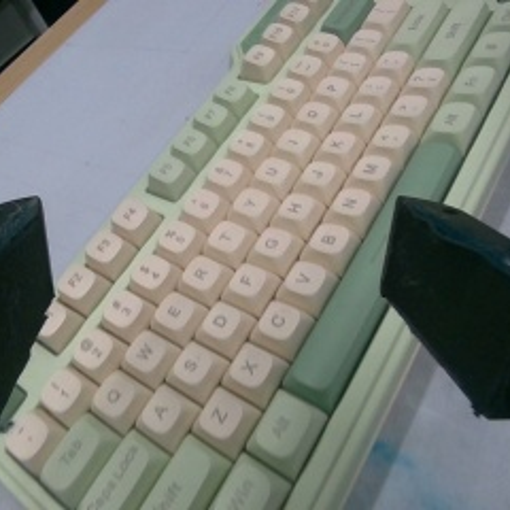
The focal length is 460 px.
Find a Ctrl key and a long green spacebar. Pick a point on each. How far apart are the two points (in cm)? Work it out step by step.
Ctrl key: pixel (86, 449), depth ≈ 15.7 cm
Long green spacebar: pixel (326, 362), depth ≈ 14.9 cm
Offset in the image plane ≈ 8.6 cm
Depth offset = 15.7 - 14.9 = 0.8 cm
Total distance = sqrt(offset in the image plane^2 + depth offset^2) = sqrt(8.6^2 + 0.8^2) = 8.6 cm
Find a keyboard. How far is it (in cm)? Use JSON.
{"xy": [205, 394], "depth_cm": 15.8}
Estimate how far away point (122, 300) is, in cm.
18.4
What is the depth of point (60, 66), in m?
0.407
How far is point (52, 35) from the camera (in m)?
0.496
